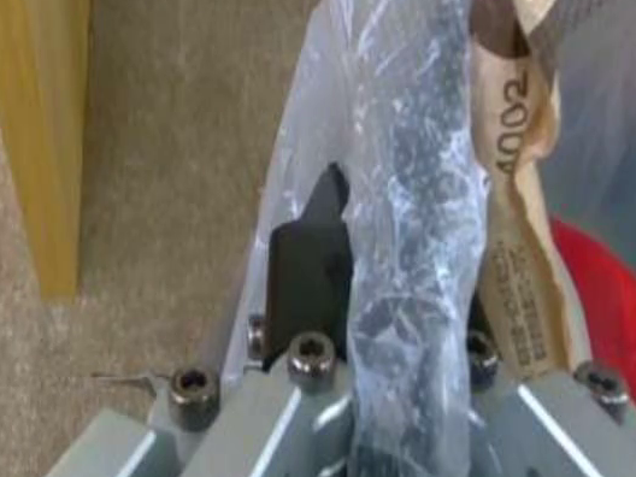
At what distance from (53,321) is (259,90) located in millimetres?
231

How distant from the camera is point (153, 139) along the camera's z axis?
48.4 centimetres

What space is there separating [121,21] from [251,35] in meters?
0.118

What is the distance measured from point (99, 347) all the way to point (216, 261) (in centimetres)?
9.8

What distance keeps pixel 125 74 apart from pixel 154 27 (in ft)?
0.162

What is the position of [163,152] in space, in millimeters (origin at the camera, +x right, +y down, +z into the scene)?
(-128, -54, 482)

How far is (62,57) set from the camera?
341 millimetres

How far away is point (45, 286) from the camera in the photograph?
400 millimetres

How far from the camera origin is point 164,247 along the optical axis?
1.480 feet

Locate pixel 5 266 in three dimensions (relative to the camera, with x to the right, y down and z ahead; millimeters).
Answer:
(-223, 15, 413)

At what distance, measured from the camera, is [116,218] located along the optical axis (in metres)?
0.449

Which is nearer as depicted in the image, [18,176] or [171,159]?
[18,176]

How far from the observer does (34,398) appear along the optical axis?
1.270ft

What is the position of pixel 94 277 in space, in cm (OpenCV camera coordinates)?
(-16.4, 2.1, 42.8)

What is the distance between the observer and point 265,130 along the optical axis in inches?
20.34

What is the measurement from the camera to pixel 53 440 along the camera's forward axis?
0.381m

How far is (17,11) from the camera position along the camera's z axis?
0.244 m

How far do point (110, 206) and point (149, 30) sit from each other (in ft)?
0.466

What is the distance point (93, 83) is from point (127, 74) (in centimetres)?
2.9
